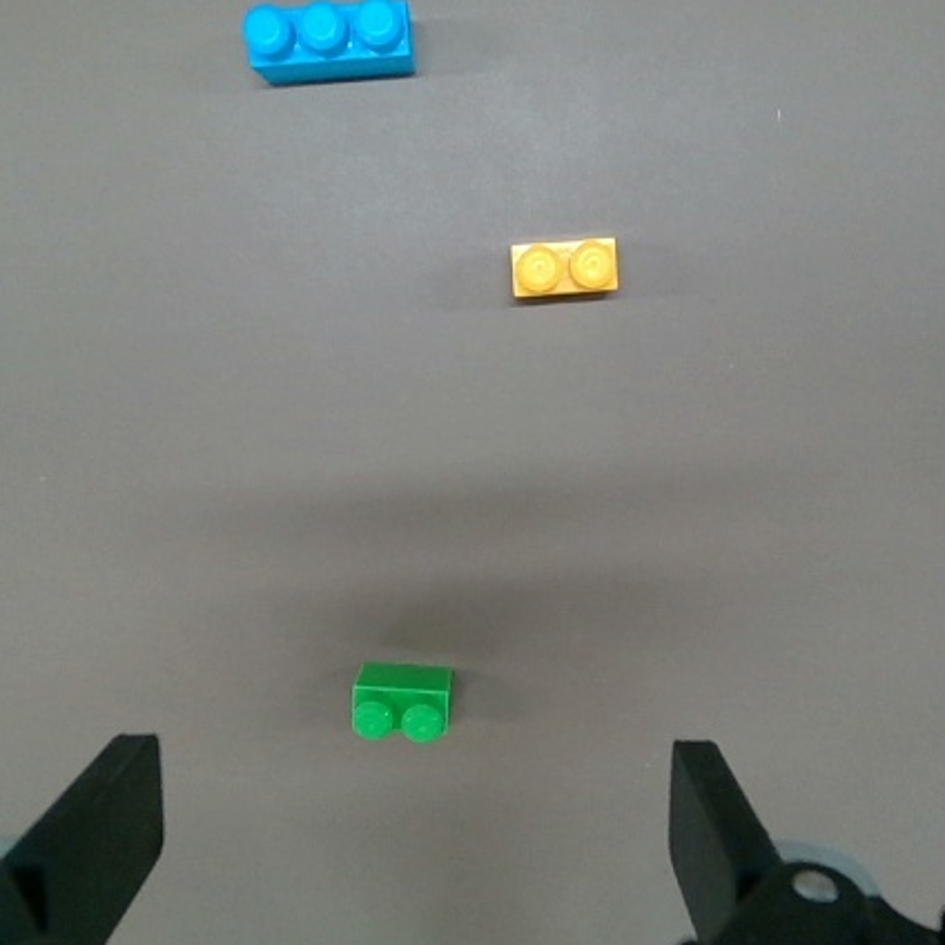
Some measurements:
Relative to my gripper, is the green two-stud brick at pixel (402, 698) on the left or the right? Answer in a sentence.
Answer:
From the hand's current position, the green two-stud brick at pixel (402, 698) is to the left.
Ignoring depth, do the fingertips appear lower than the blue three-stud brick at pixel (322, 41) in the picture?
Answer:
Yep.
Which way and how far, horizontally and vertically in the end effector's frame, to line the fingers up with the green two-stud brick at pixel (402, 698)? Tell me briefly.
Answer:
It's 3.8 cm left and 15.0 cm down.
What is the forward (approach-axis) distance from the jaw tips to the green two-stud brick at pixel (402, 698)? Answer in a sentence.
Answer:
Along the tool axis, the green two-stud brick at pixel (402, 698) sits beyond the tool tip by 39.5 cm.
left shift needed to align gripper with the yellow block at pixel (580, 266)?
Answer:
nope
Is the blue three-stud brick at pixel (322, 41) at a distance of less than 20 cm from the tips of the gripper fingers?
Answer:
nope
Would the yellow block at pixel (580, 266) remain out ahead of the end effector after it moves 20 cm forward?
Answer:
yep
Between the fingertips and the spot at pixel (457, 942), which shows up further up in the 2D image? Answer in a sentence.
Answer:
The fingertips are further up in the 2D image.
